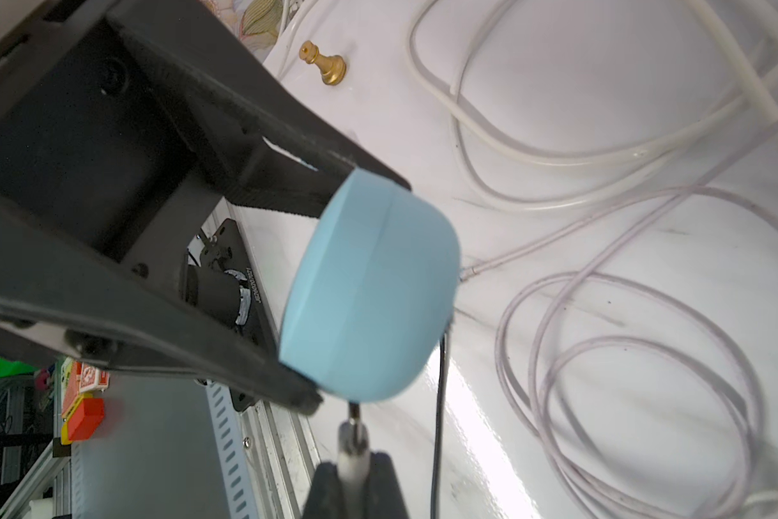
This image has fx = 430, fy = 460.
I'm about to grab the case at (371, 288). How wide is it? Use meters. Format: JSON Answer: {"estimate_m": 0.028}
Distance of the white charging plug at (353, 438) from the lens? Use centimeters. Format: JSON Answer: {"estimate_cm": 8.6}
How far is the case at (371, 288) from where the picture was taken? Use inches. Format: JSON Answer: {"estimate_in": 2.8}
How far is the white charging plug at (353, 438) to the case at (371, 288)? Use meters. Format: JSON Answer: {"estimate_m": 0.032}
